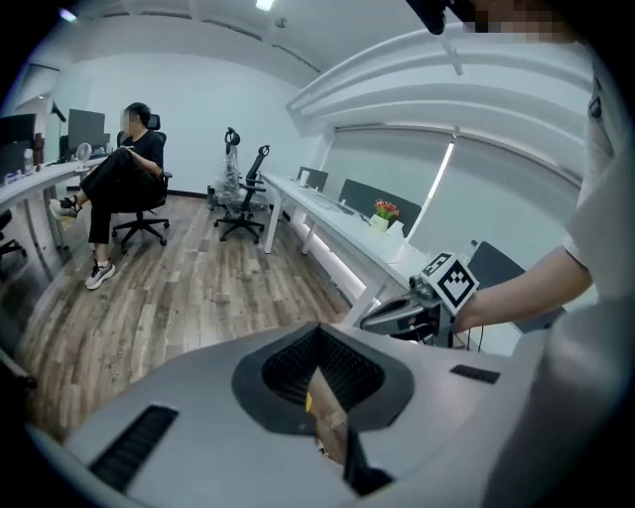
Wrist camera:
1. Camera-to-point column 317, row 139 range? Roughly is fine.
~2.1 m
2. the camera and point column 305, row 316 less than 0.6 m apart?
no
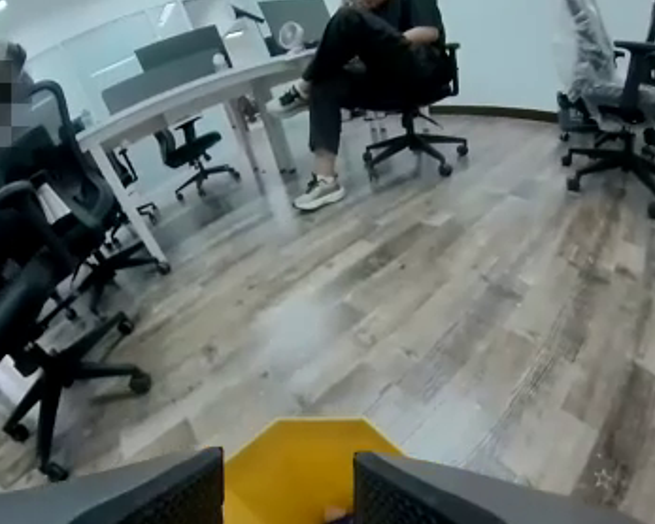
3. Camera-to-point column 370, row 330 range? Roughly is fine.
~0.7 m
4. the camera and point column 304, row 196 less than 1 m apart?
no
